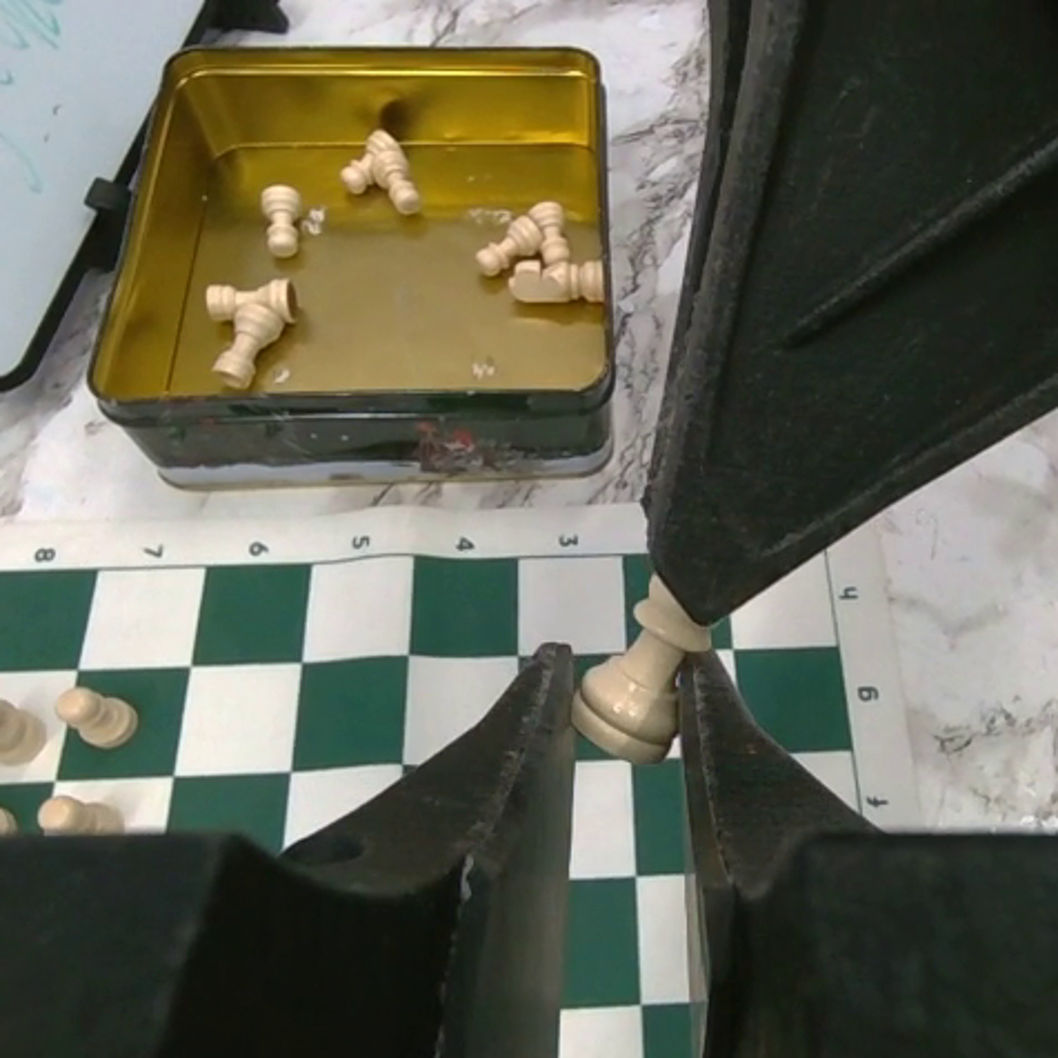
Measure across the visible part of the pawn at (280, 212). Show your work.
Real size ~ 3.0 cm
Edge pixels: (280, 185), (280, 256)
Size in the image = 256 - 185 = 71 px
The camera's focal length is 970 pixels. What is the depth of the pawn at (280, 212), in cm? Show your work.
Depth = focal length * real size / size in the image = 970 * 3.0 / 71 = 41.0 cm
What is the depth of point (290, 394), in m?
0.310
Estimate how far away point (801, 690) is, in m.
0.331
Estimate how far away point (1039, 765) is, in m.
0.325
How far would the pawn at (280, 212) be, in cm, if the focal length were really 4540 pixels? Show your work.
Depth = focal length * real size / size in the image = 4540 * 3.0 / 71 = 191.8 cm
